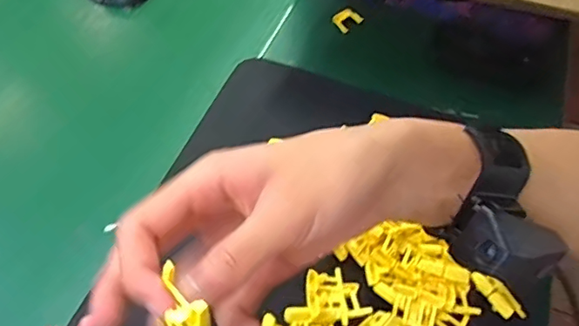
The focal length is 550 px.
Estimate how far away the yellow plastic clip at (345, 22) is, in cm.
60.5
